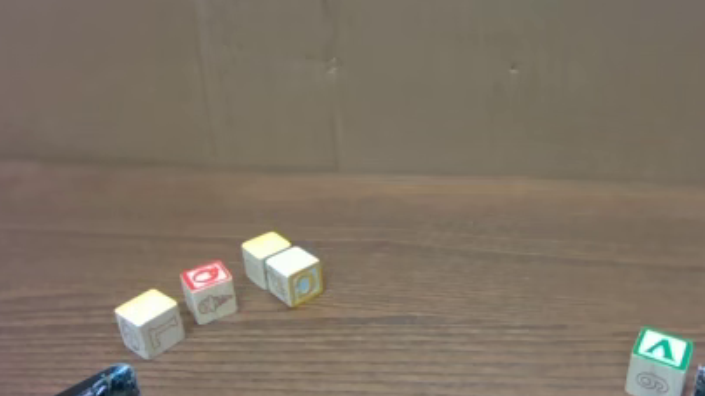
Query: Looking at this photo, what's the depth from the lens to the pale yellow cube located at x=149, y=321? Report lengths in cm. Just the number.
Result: 38.6
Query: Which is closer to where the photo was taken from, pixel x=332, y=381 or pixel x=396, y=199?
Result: pixel x=332, y=381
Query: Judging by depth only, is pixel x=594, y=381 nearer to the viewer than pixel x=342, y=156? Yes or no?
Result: yes
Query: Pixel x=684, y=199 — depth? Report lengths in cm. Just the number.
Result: 53.4
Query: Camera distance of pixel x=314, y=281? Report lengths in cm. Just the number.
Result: 43.8
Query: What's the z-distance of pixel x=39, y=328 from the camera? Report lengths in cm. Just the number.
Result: 43.7
